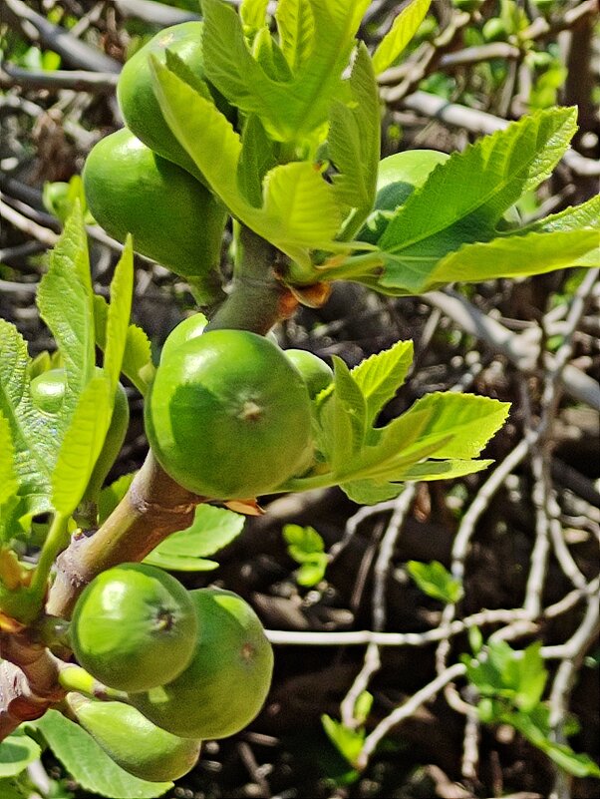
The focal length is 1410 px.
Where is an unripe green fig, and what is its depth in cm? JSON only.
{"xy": [154, 207], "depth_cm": 34.1}
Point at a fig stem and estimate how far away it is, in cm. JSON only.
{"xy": [44, 569], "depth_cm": 35.0}
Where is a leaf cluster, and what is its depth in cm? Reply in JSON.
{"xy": [402, 439], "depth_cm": 31.4}
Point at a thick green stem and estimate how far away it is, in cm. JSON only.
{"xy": [123, 534], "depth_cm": 34.6}
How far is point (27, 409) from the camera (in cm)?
37.2
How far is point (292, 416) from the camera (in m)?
0.31
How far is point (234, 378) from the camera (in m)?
0.30
